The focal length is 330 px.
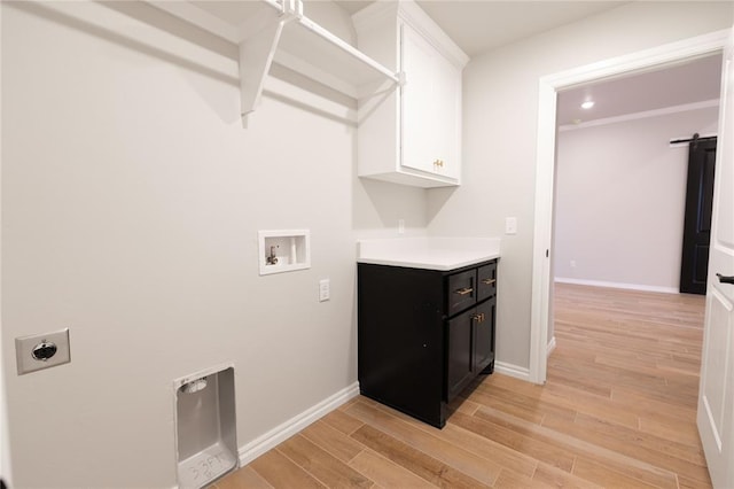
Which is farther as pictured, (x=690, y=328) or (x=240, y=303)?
(x=690, y=328)

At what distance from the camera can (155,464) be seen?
1282mm

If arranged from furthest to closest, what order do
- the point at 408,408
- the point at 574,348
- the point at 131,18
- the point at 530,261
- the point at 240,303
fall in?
the point at 574,348 → the point at 530,261 → the point at 408,408 → the point at 240,303 → the point at 131,18

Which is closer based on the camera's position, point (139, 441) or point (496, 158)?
point (139, 441)

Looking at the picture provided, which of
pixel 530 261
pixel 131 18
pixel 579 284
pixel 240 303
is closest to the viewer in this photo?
pixel 131 18

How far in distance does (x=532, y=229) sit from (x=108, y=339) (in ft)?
7.80

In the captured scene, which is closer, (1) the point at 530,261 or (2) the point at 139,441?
(2) the point at 139,441

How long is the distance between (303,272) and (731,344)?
182cm

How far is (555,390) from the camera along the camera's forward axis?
220 cm

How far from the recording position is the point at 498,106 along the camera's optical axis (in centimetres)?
240

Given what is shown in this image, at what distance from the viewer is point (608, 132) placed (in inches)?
206

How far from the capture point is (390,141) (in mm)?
1937

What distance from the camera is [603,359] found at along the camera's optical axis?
2666 millimetres

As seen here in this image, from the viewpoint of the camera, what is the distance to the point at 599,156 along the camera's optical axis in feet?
17.4

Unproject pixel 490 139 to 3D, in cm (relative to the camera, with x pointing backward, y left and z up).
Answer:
(-244, -91, 78)

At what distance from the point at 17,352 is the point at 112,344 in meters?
0.23

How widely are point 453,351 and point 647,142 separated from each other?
5.23m

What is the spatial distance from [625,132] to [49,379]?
6.75 meters

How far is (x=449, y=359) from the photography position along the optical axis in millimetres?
1786

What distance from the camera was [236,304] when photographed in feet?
4.94

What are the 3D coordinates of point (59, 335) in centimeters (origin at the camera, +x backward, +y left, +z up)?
(-104, 97, -29)

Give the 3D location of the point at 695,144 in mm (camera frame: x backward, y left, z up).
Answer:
(-4551, -4526, 1382)

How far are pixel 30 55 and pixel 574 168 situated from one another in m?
6.48
